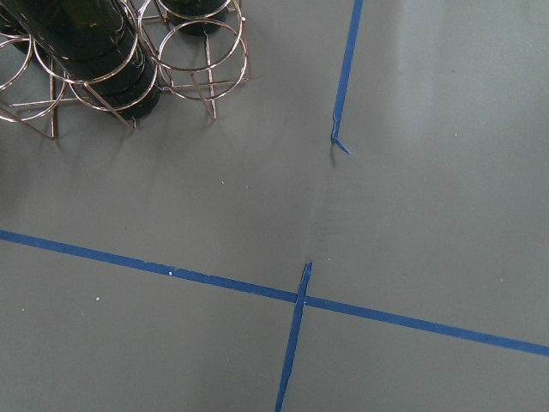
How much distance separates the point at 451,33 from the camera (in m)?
0.464

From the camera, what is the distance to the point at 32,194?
0.427m

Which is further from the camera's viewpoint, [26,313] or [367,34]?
[367,34]

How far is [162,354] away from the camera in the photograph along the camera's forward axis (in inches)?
15.95

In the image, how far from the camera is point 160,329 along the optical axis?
1.341 feet

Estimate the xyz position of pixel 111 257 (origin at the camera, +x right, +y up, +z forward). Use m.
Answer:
(-0.172, -0.052, 0.418)

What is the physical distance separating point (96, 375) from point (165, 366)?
70 millimetres

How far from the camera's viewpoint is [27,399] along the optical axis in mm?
396

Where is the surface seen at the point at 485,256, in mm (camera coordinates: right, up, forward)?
(226, -51, 426)

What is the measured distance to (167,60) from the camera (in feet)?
1.481

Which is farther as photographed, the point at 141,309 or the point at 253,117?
the point at 253,117

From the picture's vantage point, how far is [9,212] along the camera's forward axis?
0.423 metres

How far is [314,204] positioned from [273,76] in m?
0.153

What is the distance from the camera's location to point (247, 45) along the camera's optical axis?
17.99 inches

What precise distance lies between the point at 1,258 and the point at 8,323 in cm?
6.7

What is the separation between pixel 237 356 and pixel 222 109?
0.265 meters

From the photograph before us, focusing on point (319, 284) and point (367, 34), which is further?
point (367, 34)

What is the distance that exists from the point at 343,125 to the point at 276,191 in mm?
106

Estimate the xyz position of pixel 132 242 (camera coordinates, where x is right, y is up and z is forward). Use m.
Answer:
(-0.150, -0.036, 0.421)

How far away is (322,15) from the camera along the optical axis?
0.464 metres

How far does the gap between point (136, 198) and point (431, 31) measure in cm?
38.5
